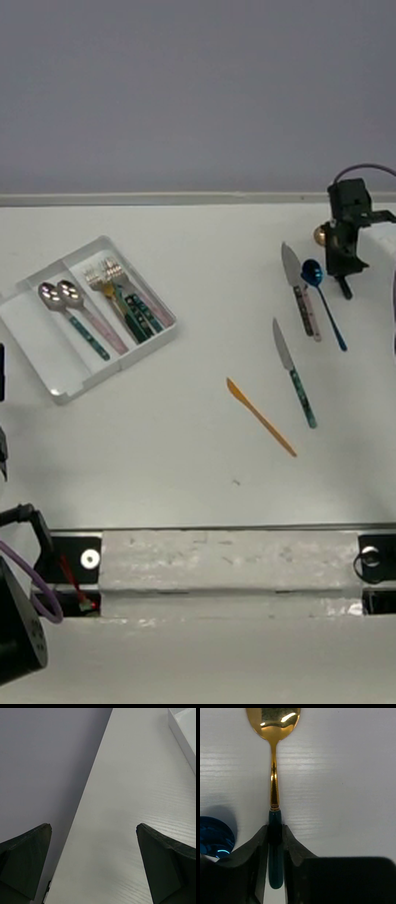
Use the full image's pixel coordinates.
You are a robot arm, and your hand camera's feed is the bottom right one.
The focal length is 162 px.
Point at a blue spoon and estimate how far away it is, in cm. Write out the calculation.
Pixel: (207, 836)
Edge pixels: (201, 854), (211, 817)
Size in pixels = sqrt((211 - 201)^2 + (854 - 817)^2) = 38 px
True size: about 3.2 cm
Depth = focal length * true size / size in pixels = 162 * 3.2 / 38 = 13.6 cm
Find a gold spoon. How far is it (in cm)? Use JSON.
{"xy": [274, 769], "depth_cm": 13.2}
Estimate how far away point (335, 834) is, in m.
0.166
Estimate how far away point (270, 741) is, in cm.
12.3
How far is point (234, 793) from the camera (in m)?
0.139
